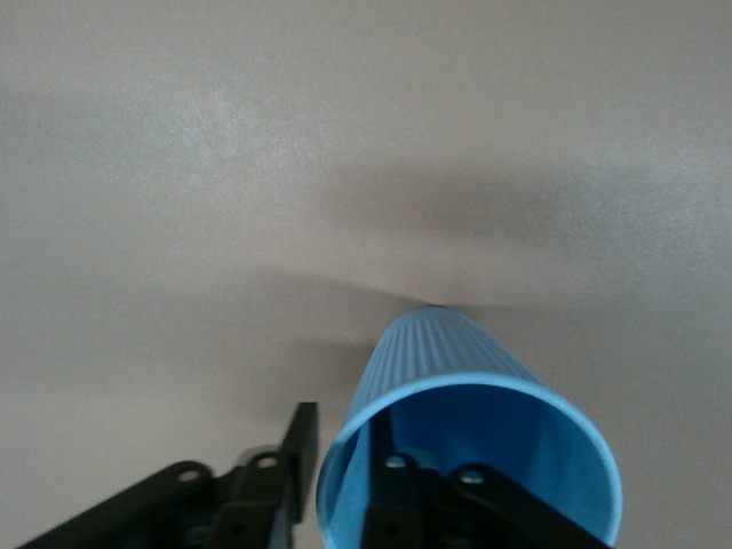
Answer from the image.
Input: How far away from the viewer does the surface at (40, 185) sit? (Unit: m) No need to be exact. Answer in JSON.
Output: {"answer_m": 0.21}
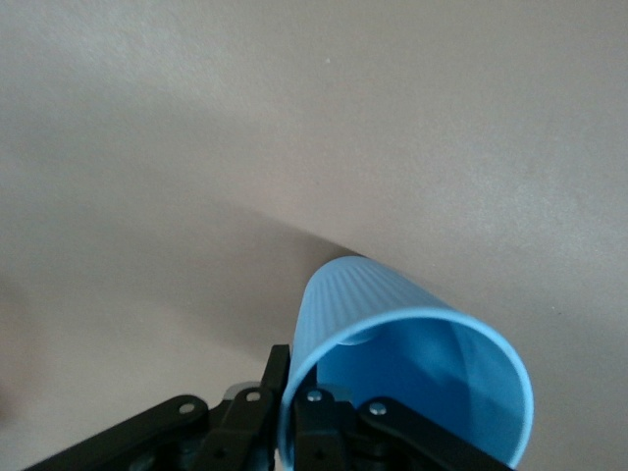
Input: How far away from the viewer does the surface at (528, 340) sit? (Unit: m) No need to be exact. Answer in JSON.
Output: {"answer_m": 0.22}
